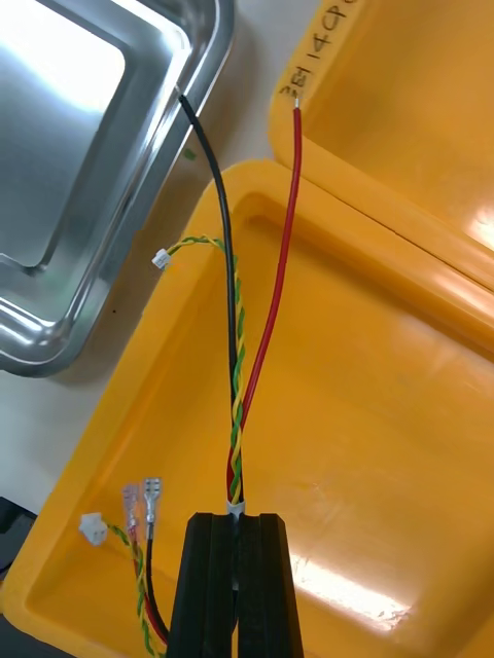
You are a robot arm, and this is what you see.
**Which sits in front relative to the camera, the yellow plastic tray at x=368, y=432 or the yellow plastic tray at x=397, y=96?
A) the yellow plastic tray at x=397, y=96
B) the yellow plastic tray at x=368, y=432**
A

